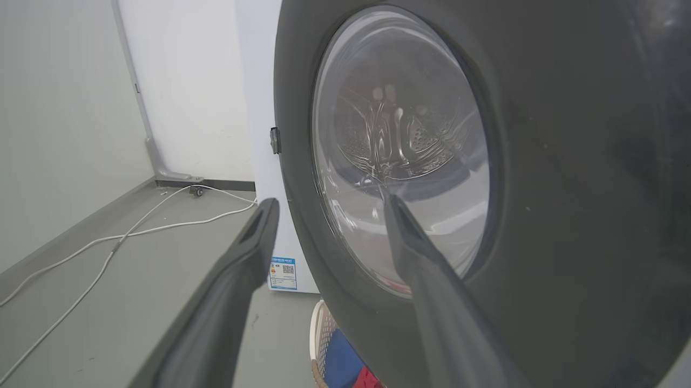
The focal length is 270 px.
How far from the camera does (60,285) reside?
28.30 inches

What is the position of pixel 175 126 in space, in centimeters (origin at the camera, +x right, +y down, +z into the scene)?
(-72.0, -25.5, 112.2)

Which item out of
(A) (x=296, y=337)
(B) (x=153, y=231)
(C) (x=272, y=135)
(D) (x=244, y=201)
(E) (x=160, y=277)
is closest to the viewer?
(C) (x=272, y=135)

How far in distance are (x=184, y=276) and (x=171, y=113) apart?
0.70 metres

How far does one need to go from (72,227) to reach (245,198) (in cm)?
58.5

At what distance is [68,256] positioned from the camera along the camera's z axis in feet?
2.69

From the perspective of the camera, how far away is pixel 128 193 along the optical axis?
41.49 inches

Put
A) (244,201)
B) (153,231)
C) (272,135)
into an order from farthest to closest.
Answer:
(244,201)
(153,231)
(272,135)

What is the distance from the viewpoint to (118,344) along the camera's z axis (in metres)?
0.58

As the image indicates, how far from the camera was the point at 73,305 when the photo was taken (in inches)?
26.09

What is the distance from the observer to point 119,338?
1.956 feet

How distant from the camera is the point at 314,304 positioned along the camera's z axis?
0.69 metres

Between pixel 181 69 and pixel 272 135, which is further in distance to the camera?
pixel 181 69

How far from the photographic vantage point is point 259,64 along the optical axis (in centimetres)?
44.3

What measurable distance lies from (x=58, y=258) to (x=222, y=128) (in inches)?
27.62

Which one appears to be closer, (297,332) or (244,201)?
(297,332)

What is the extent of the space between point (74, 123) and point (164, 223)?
43.4 centimetres

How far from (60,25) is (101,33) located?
0.476 feet

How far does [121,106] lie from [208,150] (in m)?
0.34

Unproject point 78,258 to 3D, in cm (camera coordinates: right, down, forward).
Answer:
(-85.5, 23.7, 81.6)

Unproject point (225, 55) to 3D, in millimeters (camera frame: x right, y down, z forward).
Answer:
(-440, -491, 982)

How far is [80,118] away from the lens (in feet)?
2.72
